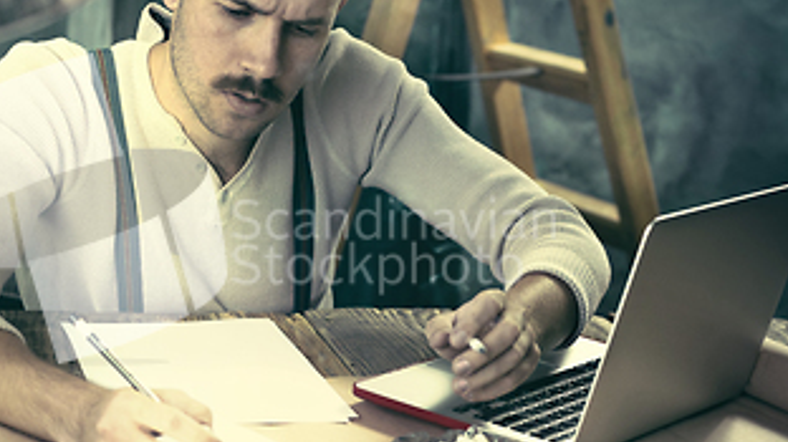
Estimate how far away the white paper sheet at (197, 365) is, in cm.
112.9
